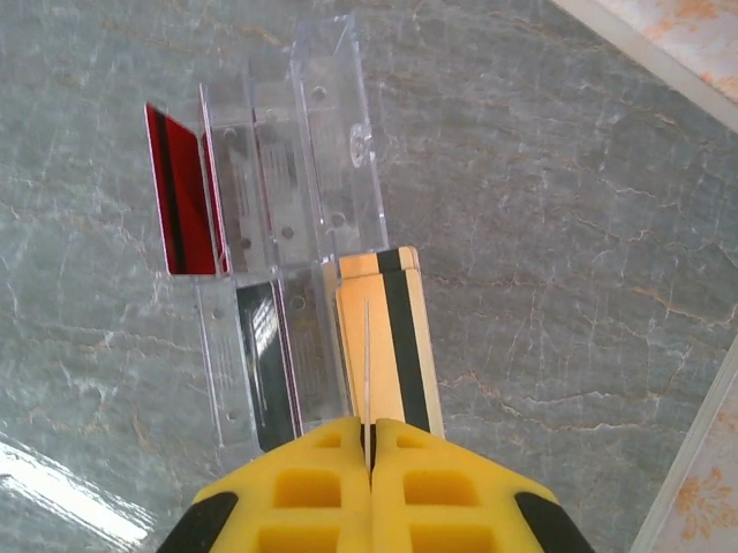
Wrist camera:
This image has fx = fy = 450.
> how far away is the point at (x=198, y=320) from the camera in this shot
26.9 cm
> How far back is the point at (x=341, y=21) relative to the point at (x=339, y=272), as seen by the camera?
9.4 cm
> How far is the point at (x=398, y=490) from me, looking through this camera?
6.4 cm
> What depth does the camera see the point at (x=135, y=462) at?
26.2 cm
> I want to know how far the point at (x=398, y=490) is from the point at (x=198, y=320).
23.1 cm
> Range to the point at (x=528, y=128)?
30.4 cm
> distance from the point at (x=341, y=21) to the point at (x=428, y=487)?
29.4 cm
